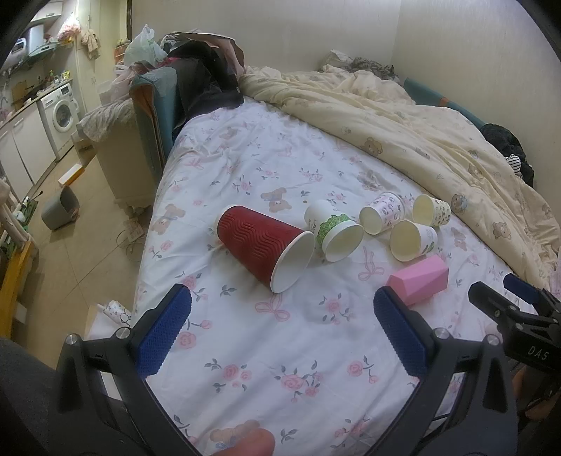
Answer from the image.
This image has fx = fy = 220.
distance from camera to pixel [289, 315] ... 10.2 inches
distance from camera to pixel [234, 143] ... 20.0 inches
distance from camera to pixel [136, 90] ... 12.8 inches
distance from camera to pixel [320, 192] ... 17.1 inches
distance from camera to pixel [278, 409] ... 6.6 inches
distance from camera to pixel [368, 126] ... 21.6 inches
sensor-to-pixel [446, 312] distance ... 10.2 inches
distance between pixel [368, 126] and pixel [234, 143] ... 15.2 inches
